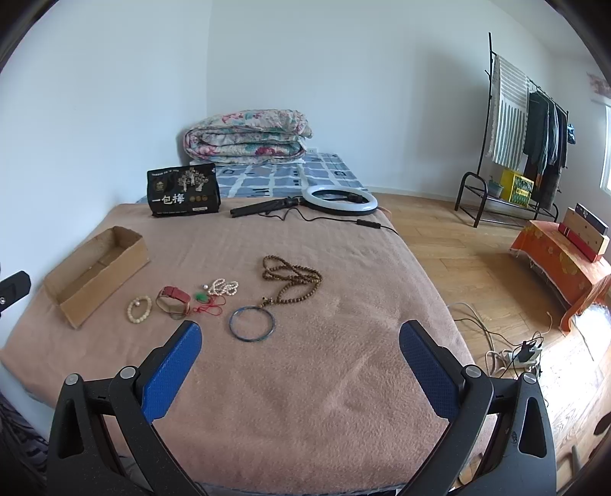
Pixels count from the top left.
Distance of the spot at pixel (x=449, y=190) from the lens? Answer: 1.808m
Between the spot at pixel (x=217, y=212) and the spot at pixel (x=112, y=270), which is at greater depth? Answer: the spot at pixel (x=217, y=212)
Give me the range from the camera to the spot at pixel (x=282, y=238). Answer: 0.557m
